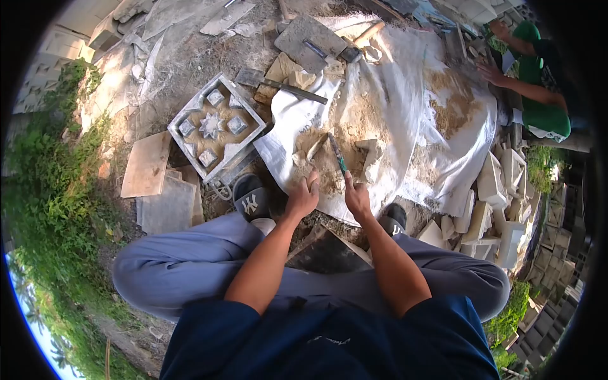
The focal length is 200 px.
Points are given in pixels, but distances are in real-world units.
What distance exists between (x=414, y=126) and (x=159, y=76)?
102.5 cm

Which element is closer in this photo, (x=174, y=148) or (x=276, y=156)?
(x=276, y=156)

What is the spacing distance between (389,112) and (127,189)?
0.991m

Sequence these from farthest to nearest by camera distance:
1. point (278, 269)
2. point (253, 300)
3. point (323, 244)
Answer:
point (323, 244)
point (278, 269)
point (253, 300)

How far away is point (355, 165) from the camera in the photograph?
59.5 centimetres

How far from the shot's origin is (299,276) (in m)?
0.452

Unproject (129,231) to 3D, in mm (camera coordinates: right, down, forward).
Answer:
(-806, 163, 649)

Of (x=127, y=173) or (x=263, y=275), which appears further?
(x=127, y=173)

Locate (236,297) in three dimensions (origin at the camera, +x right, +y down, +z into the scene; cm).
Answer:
(-11.1, 17.7, 29.6)

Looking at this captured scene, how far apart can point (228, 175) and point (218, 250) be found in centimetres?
28.6

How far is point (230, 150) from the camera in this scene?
47.8 cm

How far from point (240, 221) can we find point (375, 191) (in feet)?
1.425

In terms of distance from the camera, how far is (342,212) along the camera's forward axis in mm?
618

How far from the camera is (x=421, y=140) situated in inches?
23.10

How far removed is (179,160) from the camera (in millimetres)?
606

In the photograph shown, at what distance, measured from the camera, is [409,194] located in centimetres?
61.9

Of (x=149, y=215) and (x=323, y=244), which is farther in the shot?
(x=149, y=215)

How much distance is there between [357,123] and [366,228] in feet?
1.146

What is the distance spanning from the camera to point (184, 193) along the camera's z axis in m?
0.571

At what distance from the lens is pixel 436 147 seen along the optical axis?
583 mm

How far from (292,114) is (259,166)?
0.644ft

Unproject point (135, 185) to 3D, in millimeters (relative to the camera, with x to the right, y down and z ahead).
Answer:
(-596, -42, 519)

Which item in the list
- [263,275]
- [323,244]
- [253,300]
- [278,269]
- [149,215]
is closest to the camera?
[253,300]
